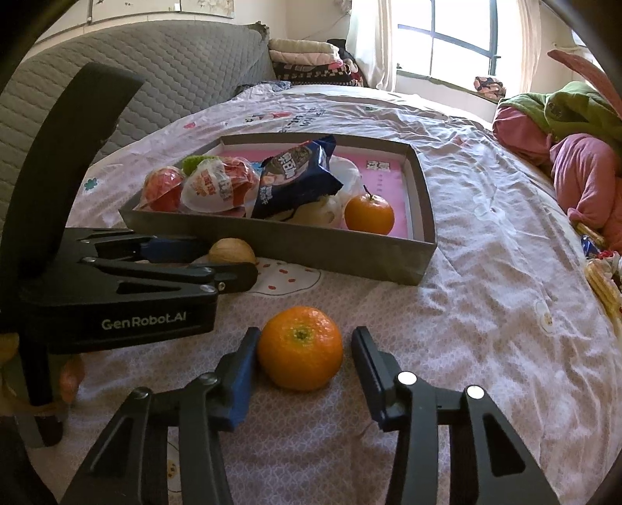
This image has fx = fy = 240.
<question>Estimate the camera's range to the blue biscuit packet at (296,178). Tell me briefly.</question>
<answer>Somewhere near 15.0 cm.</answer>
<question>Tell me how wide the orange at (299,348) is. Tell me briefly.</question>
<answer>I'd estimate 3.8 cm.</answer>
